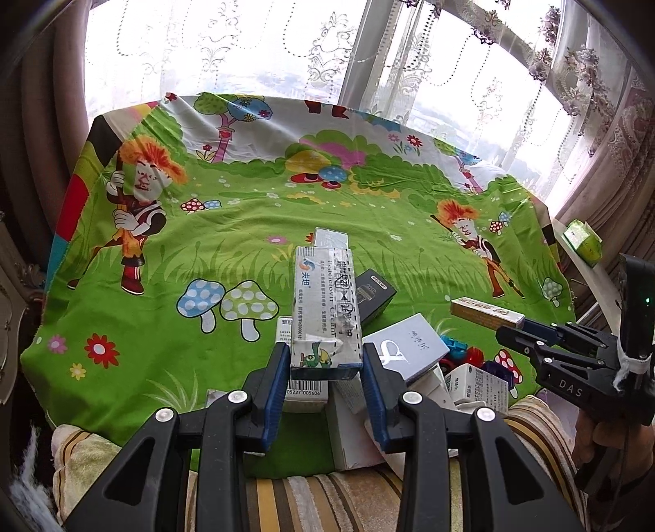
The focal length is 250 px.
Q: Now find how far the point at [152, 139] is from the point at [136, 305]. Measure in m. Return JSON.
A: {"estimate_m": 0.269}
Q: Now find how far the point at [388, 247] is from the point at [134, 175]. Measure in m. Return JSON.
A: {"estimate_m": 0.382}
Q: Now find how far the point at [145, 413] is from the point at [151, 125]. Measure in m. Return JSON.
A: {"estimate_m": 0.403}
